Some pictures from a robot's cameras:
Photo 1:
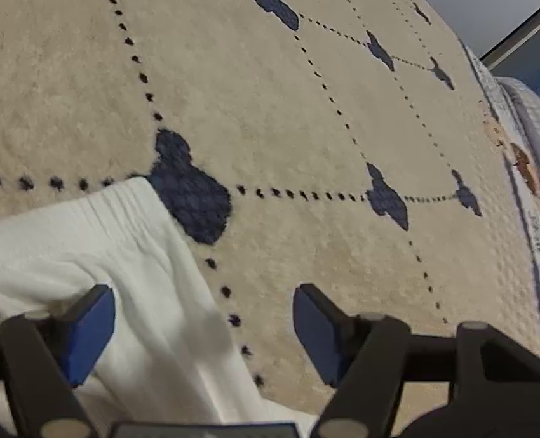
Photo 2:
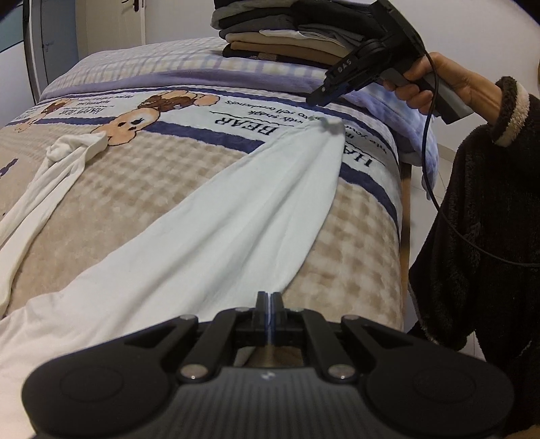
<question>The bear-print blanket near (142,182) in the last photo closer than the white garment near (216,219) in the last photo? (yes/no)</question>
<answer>no</answer>
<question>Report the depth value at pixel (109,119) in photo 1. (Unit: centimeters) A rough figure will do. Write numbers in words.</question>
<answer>twenty-three centimetres</answer>
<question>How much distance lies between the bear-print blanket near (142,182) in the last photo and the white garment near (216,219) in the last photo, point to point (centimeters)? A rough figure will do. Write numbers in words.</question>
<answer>eleven centimetres</answer>
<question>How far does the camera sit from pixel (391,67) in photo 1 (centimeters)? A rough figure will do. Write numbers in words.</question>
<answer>fifty-eight centimetres</answer>
